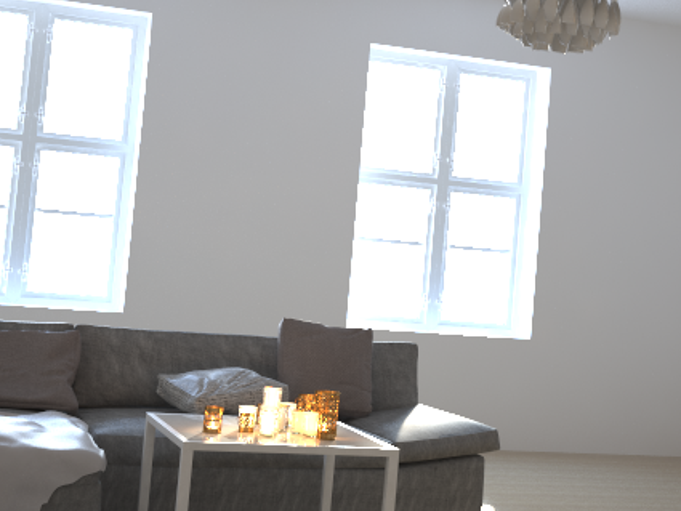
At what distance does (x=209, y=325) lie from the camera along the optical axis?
8.28m

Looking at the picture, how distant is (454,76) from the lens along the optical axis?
8.89 m

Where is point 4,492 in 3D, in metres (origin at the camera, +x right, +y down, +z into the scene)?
(-1.02, 0.72, 4.46)

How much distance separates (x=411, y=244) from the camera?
887cm

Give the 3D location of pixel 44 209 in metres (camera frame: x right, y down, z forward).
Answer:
(-1.68, -0.27, 8.25)

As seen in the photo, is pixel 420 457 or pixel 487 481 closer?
pixel 420 457

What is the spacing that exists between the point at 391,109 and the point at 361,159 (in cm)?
37

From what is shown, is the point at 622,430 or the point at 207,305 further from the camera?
the point at 622,430

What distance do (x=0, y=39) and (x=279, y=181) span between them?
177 centimetres

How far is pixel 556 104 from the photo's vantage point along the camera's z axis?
8868 millimetres

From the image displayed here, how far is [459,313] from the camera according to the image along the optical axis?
898cm

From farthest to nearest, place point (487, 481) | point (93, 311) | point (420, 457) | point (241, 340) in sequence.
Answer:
point (93, 311) > point (487, 481) > point (241, 340) > point (420, 457)

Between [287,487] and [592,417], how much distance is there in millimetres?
4166

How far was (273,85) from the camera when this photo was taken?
27.4 ft

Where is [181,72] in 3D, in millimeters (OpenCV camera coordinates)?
(-908, -1051, 8203)

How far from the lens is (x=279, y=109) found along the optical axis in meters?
8.37

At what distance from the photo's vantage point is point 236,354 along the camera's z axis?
5.99 m

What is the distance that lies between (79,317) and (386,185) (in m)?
2.04

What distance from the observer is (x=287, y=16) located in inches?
329

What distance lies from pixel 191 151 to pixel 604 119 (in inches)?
105

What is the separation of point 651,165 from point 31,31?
3.93 metres

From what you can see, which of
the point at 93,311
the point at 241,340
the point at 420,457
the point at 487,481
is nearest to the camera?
the point at 420,457
